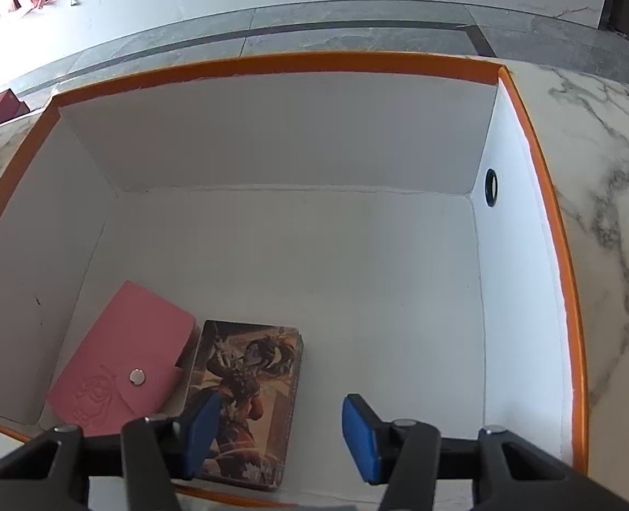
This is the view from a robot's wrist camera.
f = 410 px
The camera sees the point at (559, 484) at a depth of 5.9 centimeters.
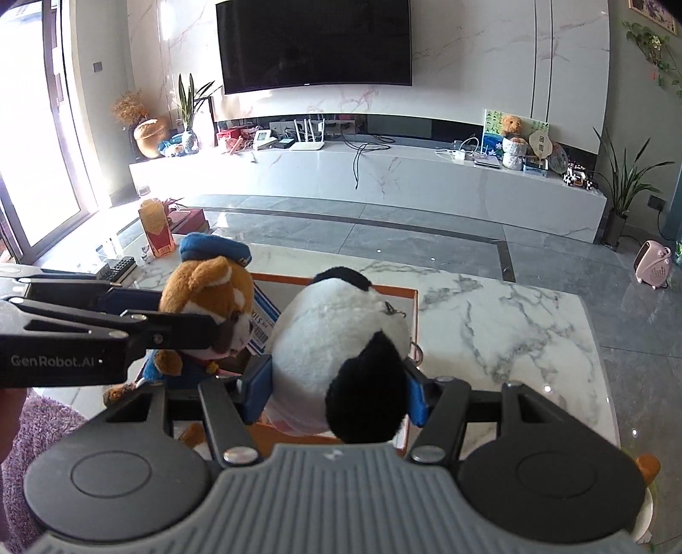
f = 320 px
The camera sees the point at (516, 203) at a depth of 150.4 centimeters.
